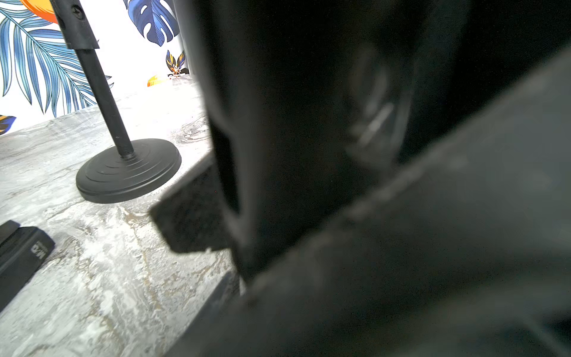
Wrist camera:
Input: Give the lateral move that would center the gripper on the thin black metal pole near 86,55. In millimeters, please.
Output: 190 mm left, roughly.
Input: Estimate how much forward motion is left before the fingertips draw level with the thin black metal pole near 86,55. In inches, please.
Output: Roughly 6.2 in.
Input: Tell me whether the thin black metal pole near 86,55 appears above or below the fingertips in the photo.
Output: The thin black metal pole near 86,55 appears above the fingertips in the photo.
